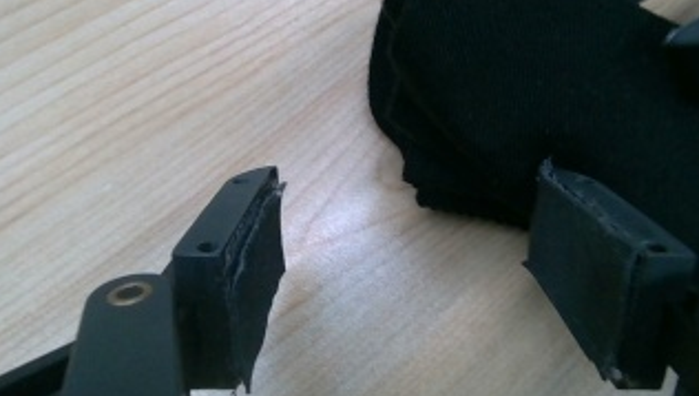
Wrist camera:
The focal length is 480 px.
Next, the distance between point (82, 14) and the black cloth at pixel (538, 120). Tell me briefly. The direct distance between point (82, 14) and the black cloth at pixel (538, 120) works out to 15.4cm.
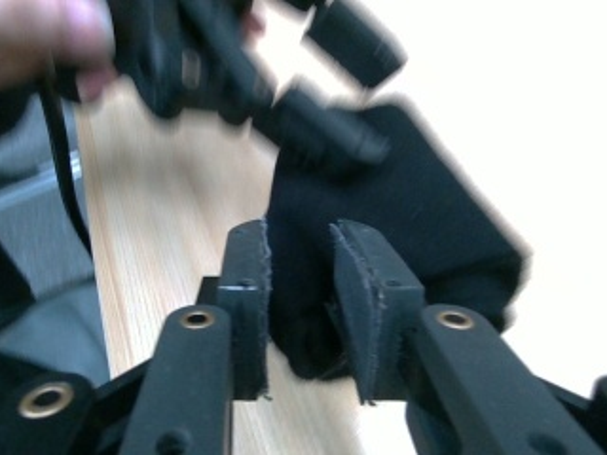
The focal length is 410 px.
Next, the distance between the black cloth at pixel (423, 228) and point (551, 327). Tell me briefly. The direct distance between the black cloth at pixel (423, 228) and point (551, 327) works out to 7.8cm.
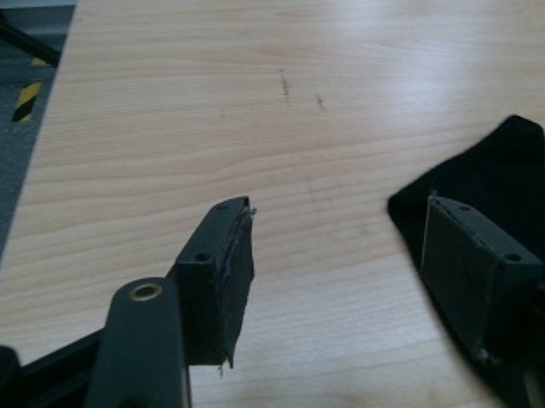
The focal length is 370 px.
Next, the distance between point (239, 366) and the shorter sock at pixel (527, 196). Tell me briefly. The direct distance between point (239, 366) and the shorter sock at pixel (527, 196) works out to 16.2cm.
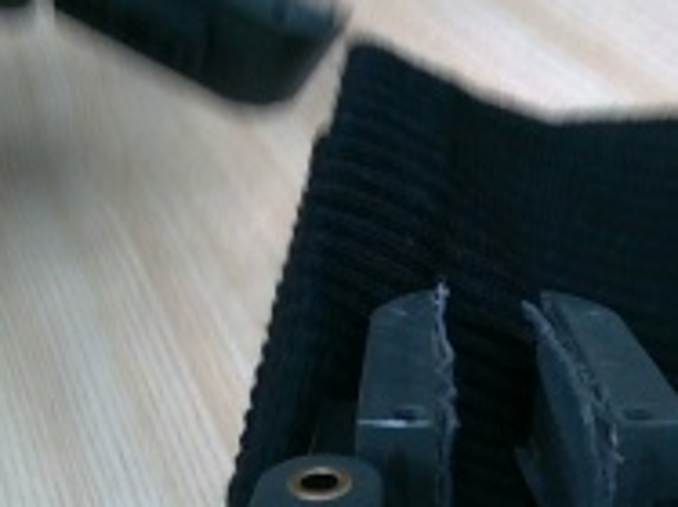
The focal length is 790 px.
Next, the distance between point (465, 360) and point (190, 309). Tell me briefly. The direct distance between point (465, 360) and point (190, 309) works out to 7.8cm.
